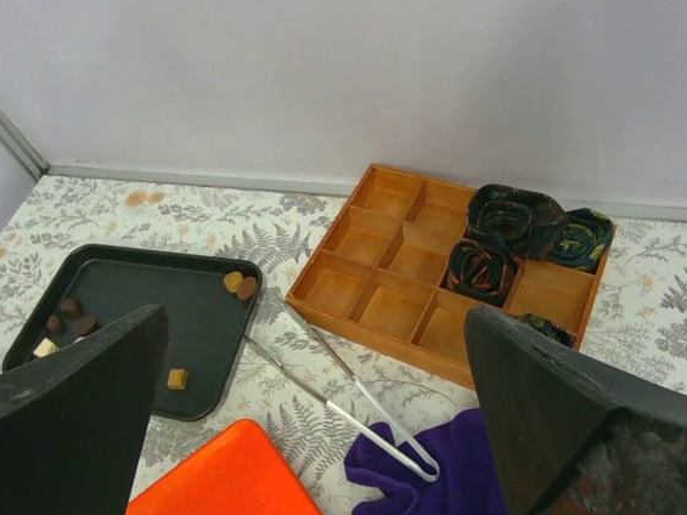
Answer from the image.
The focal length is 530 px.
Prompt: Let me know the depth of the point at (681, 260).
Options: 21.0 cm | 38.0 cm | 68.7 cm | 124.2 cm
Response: 68.7 cm

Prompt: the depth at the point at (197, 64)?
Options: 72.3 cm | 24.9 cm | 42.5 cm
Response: 72.3 cm

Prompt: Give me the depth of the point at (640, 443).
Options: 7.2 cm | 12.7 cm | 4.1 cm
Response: 7.2 cm

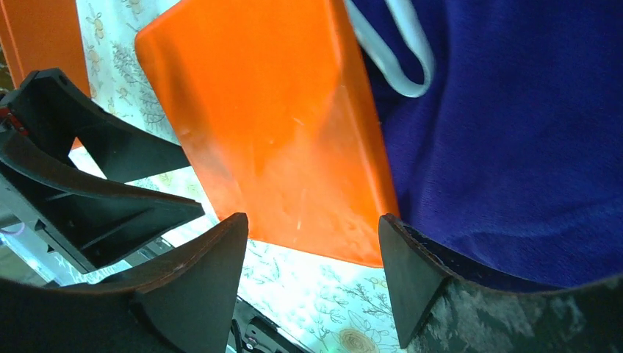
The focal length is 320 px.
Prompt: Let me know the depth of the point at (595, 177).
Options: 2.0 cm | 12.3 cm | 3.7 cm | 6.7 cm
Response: 12.3 cm

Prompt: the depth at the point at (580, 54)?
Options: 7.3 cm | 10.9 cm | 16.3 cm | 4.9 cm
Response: 10.9 cm

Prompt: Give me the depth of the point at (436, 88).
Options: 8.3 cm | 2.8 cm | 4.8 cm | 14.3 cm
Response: 14.3 cm

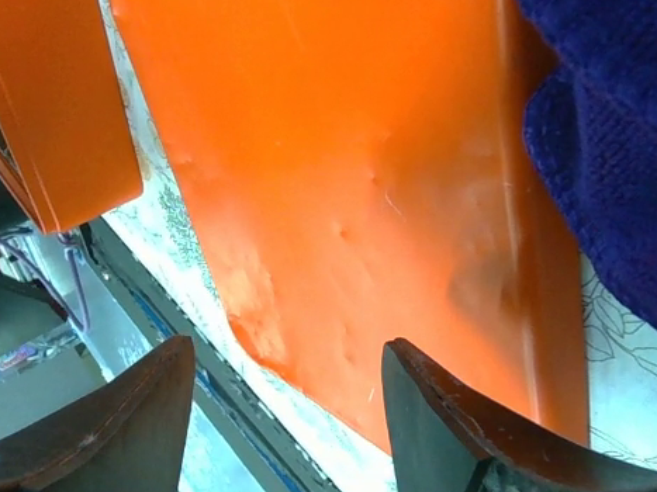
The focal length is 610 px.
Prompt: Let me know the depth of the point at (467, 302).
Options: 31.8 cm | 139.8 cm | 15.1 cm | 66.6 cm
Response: 15.1 cm

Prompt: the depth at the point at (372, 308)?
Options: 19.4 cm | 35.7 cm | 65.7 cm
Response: 19.4 cm

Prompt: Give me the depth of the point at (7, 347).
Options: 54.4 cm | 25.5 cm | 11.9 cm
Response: 25.5 cm

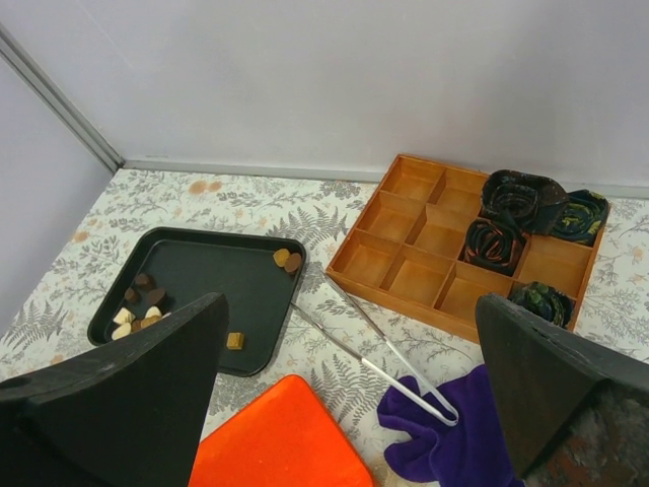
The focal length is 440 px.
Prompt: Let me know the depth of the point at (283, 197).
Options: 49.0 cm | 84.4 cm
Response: 84.4 cm

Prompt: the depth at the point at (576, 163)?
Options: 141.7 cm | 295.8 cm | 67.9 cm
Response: 67.9 cm

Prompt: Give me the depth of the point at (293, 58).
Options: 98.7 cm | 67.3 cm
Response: 67.3 cm

